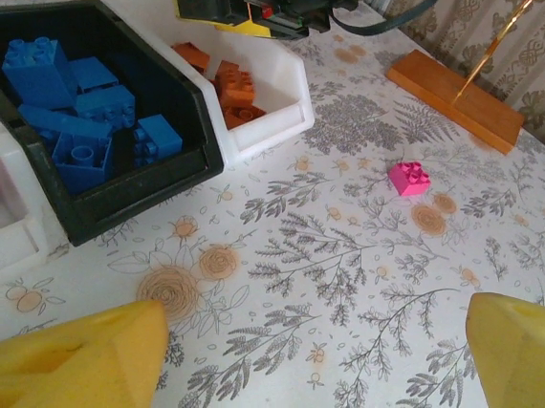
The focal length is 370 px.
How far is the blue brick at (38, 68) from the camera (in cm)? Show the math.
Real size ≈ 4.7 cm
Edge pixels: (36, 39), (42, 106)
Size in pixels = sqrt((42 - 36)^2 + (106 - 39)^2) = 67 px
Distance from the camera = focal length * real size / size in pixels = 370 * 4.7 / 67 = 26.0 cm
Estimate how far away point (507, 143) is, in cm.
52.3
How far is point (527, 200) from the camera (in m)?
0.473
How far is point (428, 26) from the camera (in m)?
0.747
